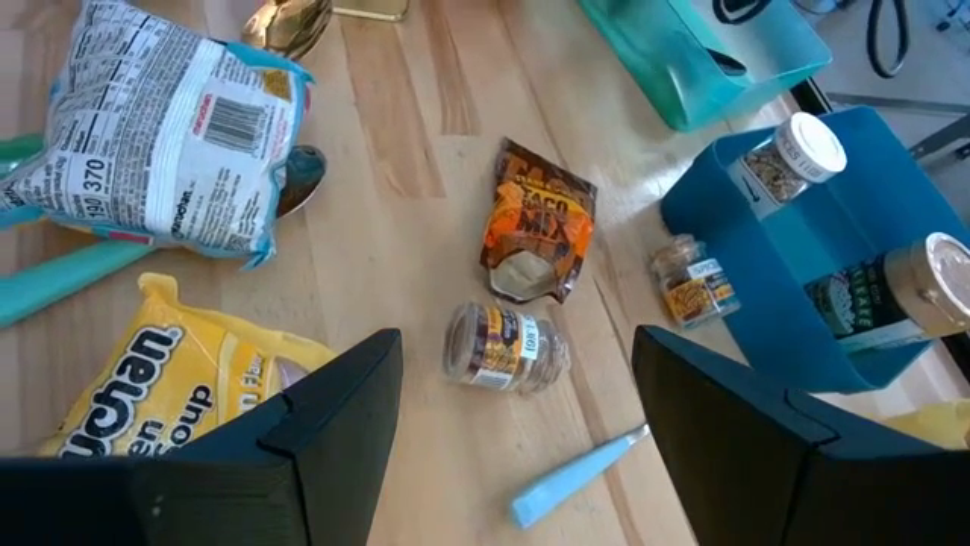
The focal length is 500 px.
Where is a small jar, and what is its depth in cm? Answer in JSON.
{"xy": [505, 348], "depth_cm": 24.0}
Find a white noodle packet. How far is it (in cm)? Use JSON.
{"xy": [159, 129], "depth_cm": 20.2}
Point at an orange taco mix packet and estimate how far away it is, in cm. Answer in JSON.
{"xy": [529, 220], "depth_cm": 30.5}
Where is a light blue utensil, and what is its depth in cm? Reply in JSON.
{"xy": [584, 473], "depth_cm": 26.1}
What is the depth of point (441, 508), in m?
0.236
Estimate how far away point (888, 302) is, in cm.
29.7
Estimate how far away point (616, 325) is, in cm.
32.1
